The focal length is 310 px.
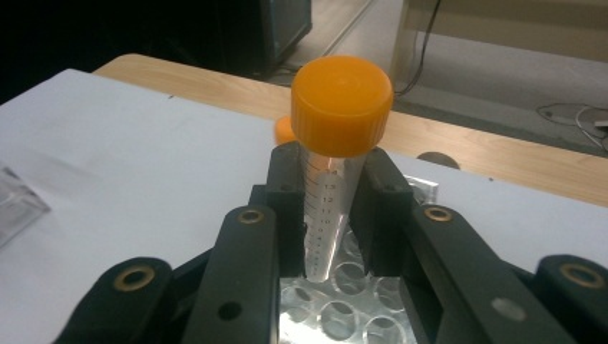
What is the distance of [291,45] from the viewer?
5.916ft

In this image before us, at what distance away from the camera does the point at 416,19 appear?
1292 mm

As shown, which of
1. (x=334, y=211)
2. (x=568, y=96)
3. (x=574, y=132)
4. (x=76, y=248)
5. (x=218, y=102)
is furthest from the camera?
(x=568, y=96)

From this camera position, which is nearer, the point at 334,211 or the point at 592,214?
the point at 334,211

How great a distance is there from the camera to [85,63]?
1.177 m

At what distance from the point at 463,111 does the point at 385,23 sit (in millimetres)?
1060

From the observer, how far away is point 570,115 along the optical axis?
4.825 feet

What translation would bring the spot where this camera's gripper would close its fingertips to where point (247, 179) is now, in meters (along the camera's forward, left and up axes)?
(0.206, 0.066, -0.002)

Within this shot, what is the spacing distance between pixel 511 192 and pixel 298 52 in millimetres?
1804

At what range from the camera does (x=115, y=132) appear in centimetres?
37.4

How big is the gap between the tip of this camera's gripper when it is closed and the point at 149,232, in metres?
0.227

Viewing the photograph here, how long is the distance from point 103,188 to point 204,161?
102 mm

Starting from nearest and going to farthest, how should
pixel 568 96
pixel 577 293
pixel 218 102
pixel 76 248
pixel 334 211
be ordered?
pixel 577 293, pixel 334 211, pixel 76 248, pixel 218 102, pixel 568 96

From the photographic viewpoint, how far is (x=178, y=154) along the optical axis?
0.347 m

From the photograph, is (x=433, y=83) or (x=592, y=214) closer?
(x=592, y=214)

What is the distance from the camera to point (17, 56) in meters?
0.962

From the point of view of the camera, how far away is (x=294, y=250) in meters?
0.079

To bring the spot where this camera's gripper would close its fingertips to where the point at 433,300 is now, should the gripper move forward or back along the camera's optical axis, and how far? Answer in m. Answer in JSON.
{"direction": "back", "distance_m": 0.045}

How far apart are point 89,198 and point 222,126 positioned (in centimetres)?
15.7

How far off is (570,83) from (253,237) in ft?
7.169

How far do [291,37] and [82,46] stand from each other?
40.10 inches

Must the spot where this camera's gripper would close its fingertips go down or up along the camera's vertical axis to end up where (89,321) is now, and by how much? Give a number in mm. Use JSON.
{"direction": "down", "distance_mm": 17}

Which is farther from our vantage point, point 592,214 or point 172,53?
point 172,53

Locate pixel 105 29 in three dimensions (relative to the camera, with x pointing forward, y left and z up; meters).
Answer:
(1.210, 0.776, 0.558)

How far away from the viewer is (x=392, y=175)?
0.267 feet

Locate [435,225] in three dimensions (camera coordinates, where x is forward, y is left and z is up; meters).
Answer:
(0.069, -0.029, -0.012)

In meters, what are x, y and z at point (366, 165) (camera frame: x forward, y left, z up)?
(0.084, -0.017, 0.002)
